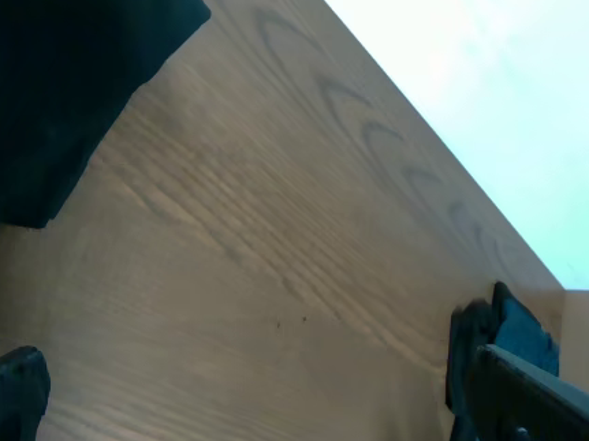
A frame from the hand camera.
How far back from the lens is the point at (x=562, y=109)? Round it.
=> Roughly 0.60 m.
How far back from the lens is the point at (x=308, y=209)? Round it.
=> Roughly 0.51 m.
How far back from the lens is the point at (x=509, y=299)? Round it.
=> Roughly 0.80 m.
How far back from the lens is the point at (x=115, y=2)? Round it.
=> Roughly 0.27 m.
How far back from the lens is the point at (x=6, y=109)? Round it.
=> Roughly 0.23 m.
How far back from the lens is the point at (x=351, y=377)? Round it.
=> Roughly 0.54 m.
